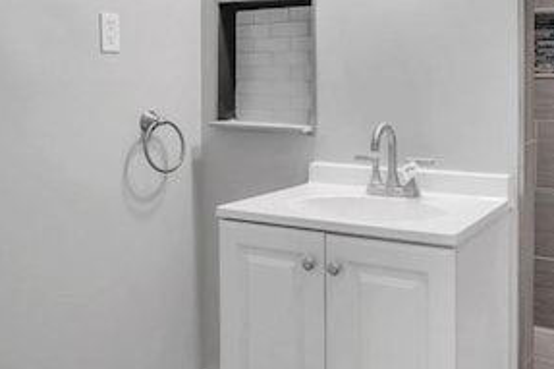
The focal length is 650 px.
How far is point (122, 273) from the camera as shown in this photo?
2176 mm

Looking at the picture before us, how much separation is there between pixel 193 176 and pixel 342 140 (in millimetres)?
600

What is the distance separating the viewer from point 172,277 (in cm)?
238

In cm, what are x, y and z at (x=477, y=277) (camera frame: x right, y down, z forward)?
(51, 23, 167)

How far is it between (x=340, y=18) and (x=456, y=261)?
0.96 metres

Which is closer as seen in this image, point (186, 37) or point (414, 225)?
point (414, 225)

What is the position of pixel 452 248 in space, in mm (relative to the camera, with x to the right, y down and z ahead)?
(404, 142, 1493)

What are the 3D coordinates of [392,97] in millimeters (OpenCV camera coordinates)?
(372, -280, 2043)

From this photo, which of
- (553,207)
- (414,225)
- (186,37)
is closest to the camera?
(414,225)

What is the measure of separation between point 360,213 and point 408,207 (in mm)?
165

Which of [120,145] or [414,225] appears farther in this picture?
[120,145]

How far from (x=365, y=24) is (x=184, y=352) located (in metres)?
1.32

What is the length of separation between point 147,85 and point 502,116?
1151 mm

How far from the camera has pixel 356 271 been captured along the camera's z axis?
1634 mm

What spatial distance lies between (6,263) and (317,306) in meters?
0.84

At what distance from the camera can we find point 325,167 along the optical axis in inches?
86.7

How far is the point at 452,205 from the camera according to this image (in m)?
1.84

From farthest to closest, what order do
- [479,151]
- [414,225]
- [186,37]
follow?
[186,37] > [479,151] > [414,225]

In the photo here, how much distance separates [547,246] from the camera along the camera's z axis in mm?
3035

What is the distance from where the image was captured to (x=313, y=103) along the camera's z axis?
7.28 ft

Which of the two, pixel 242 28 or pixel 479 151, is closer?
pixel 479 151

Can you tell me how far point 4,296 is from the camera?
1830mm

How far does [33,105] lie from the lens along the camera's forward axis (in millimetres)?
1847
